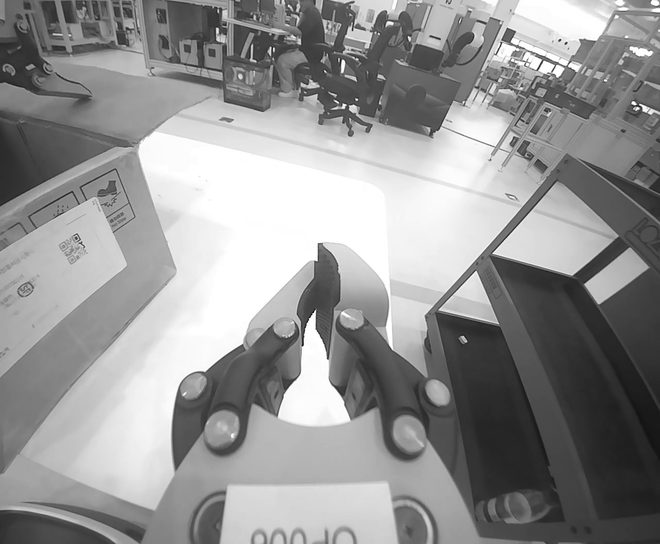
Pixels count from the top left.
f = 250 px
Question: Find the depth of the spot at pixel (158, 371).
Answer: Close to 240 mm.

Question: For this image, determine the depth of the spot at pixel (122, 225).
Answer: Roughly 221 mm.

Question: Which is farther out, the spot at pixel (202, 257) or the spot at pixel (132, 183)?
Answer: It would be the spot at pixel (202, 257).

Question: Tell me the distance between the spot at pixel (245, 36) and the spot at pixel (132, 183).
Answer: It comes to 3379 mm.

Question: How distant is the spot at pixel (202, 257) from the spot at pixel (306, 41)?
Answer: Estimated: 3390 mm.

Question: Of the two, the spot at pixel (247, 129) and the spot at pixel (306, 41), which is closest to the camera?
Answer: The spot at pixel (247, 129) is closer to the camera.

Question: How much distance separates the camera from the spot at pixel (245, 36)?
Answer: It's 2536 mm away.

